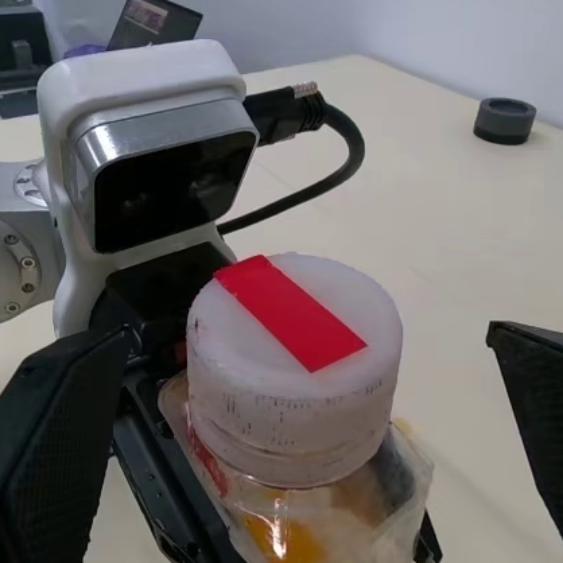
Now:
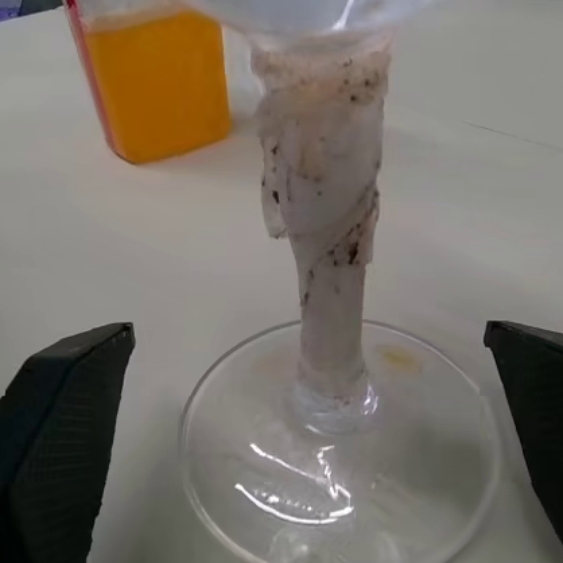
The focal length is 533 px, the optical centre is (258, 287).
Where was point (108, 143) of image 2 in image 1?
hidden
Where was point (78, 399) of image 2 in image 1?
on the gripper
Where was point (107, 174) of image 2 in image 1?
hidden
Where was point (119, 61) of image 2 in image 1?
hidden
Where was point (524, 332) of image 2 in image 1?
on the gripper
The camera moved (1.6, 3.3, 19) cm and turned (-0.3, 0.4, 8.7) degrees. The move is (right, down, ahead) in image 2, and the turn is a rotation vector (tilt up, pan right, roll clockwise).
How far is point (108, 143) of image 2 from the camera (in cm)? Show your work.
Same point in image 1: hidden, so can't triangulate
Depth ≈ 25.1 cm
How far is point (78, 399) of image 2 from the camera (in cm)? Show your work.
Same point in image 1: it moves with the camera, so can't triangulate
Depth ≈ 7.3 cm
